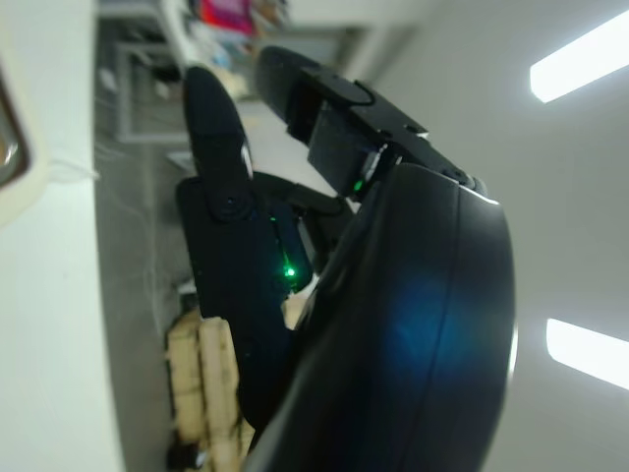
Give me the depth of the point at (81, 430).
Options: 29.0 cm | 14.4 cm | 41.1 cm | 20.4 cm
41.1 cm

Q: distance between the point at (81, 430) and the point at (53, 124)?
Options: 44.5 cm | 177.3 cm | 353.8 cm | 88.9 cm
44.5 cm

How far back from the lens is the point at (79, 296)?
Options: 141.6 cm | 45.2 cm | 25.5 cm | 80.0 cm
45.2 cm

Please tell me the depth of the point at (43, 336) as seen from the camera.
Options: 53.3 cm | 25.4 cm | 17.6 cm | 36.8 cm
36.8 cm

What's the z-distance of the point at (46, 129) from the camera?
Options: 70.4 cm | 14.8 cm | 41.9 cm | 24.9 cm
41.9 cm

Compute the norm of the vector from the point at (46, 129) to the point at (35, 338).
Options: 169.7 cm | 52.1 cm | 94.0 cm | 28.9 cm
28.9 cm

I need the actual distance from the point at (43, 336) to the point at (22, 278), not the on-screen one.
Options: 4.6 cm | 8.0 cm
8.0 cm

